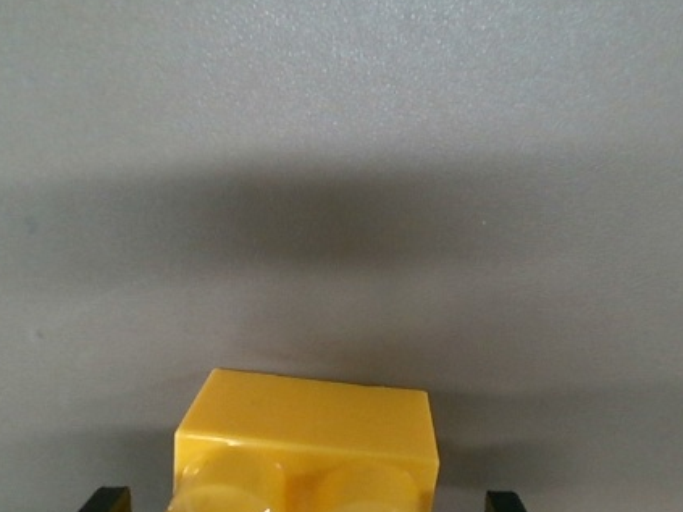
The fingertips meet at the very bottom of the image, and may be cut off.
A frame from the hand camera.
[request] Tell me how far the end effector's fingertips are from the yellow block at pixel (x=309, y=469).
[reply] 2.4 cm
